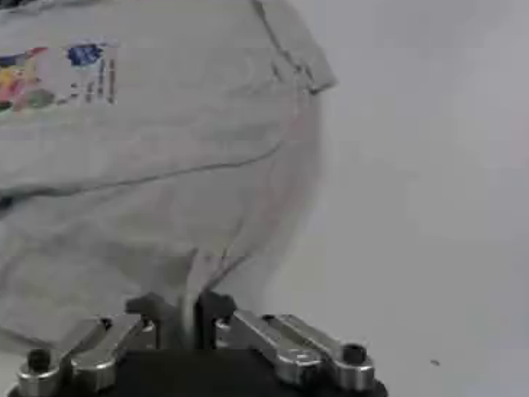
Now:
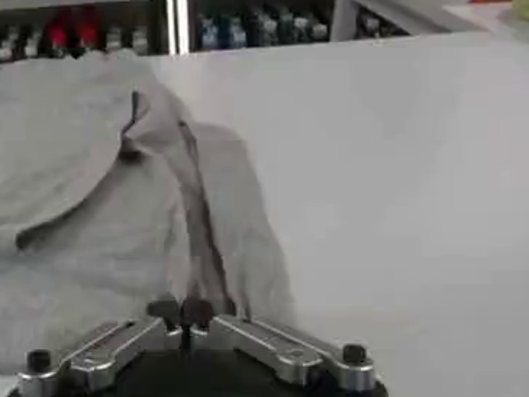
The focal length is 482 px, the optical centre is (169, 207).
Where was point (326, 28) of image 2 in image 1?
out of view
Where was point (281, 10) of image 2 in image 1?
out of view
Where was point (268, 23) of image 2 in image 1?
out of view
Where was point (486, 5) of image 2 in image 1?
out of view
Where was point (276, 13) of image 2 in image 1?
out of view
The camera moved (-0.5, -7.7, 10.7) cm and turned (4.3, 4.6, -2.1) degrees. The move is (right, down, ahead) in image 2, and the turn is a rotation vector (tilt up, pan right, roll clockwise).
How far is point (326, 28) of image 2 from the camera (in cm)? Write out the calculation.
Same point in image 1: out of view, so can't triangulate
Estimated depth ≈ 127.4 cm
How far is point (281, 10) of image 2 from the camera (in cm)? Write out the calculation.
Same point in image 1: out of view, so can't triangulate
Estimated depth ≈ 133.8 cm
